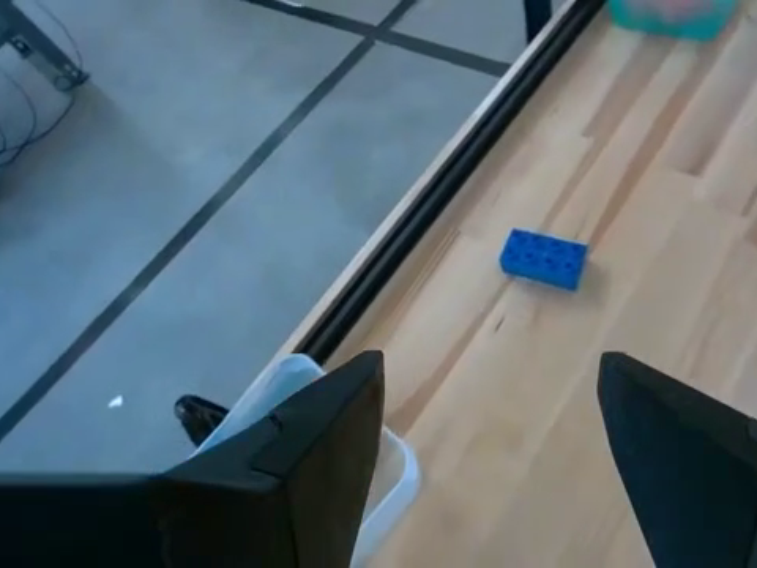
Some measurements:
The blue block near (540,257) lies at roughly 40.6 cm from the camera.
In the photo, the blue block near (540,257) is found to the right of the gripper.
